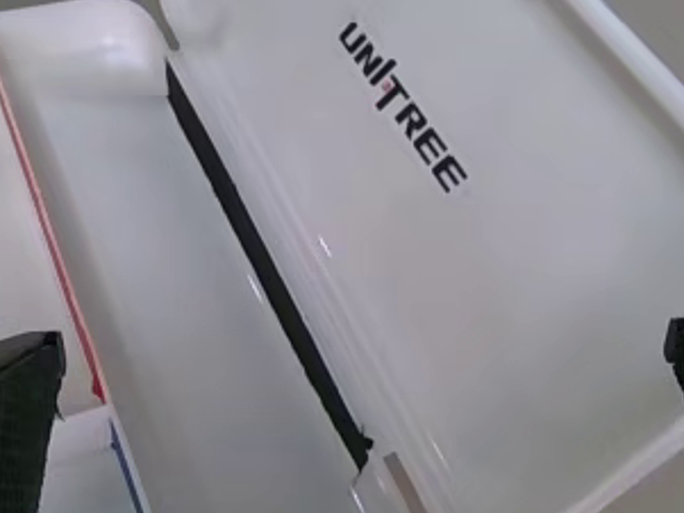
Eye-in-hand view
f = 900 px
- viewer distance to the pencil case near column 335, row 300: 20.3 cm
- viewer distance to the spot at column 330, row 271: 20.6 cm
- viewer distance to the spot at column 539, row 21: 16.8 cm
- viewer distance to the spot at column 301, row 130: 21.8 cm
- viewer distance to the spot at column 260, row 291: 21.7 cm
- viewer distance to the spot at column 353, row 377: 19.5 cm
